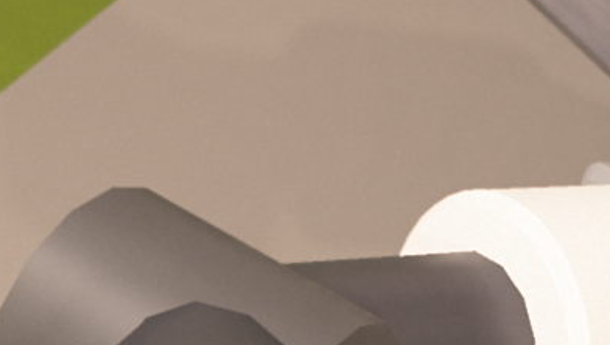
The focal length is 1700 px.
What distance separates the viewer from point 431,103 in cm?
72.7

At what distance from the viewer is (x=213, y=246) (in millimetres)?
320

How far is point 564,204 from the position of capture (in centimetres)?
36.5

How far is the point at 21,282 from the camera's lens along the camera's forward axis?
1.038 ft

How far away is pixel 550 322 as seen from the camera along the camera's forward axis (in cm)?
34.8
